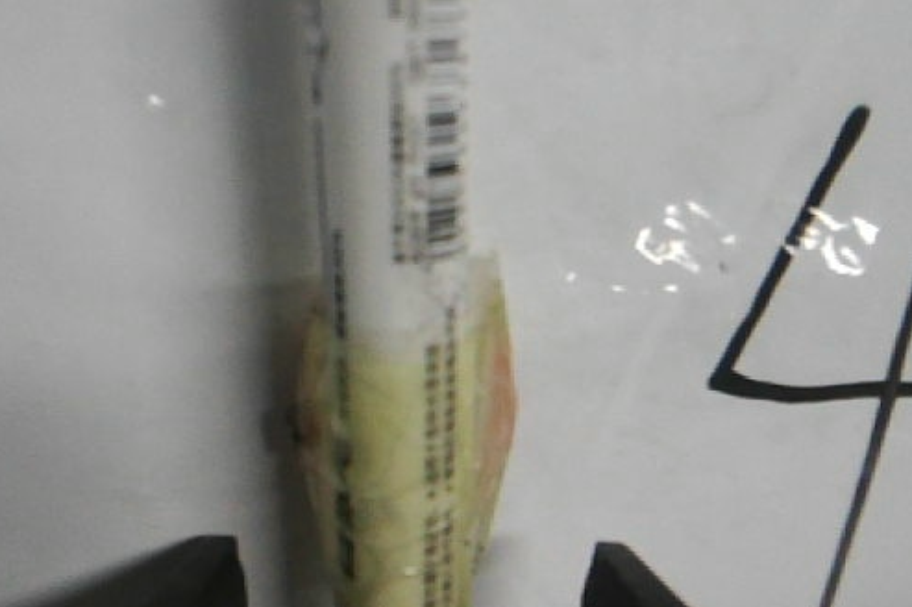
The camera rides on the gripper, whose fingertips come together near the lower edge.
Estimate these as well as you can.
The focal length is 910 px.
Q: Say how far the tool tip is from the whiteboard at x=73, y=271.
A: 2.3 inches
